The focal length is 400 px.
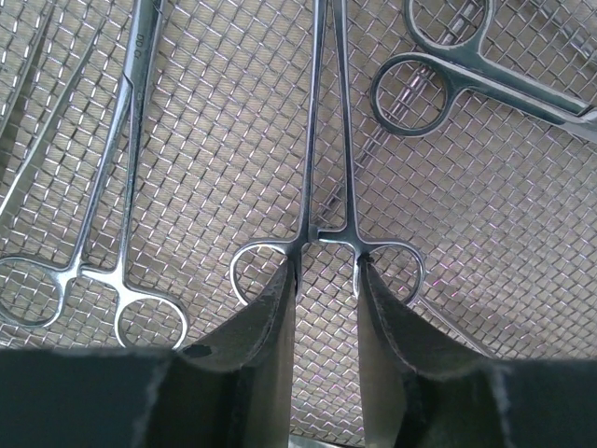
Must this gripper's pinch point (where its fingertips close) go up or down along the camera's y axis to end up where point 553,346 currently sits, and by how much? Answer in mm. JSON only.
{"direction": "down", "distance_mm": 39}

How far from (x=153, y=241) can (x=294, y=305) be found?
64 millimetres

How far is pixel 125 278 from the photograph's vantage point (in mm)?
156

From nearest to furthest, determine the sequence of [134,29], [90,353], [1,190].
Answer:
[90,353], [134,29], [1,190]

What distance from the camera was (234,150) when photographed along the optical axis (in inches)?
5.41

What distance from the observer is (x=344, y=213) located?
0.479 ft

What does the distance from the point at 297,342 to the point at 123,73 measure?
117 millimetres

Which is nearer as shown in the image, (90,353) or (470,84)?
(90,353)

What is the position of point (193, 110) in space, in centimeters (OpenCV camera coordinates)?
(-3.3, -3.6, 13.2)

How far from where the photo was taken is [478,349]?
172 mm

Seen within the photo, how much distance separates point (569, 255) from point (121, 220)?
17.3cm

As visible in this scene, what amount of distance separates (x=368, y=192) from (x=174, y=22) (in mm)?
82

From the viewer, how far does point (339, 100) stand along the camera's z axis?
0.428 ft

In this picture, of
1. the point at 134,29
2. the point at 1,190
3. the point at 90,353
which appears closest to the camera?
the point at 90,353

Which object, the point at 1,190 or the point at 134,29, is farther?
the point at 1,190

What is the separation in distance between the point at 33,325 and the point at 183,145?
0.319ft

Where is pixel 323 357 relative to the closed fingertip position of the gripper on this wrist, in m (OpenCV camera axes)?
(0.000, 0.041, 0.024)

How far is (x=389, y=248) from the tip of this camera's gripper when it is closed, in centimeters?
2.5

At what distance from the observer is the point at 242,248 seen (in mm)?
152

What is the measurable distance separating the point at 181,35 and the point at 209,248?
72 millimetres

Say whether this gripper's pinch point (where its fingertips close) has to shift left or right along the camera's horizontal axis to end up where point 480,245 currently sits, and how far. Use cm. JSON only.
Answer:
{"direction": "right", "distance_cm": 6.0}

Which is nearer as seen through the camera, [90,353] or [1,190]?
[90,353]

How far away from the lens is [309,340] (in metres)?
0.169

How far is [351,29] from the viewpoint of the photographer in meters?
0.122

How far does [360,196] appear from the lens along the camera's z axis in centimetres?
14.4

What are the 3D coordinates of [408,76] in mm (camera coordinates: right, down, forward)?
(36, -48, 127)

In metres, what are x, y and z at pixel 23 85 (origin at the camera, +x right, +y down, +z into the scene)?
(-0.084, -0.043, 0.130)
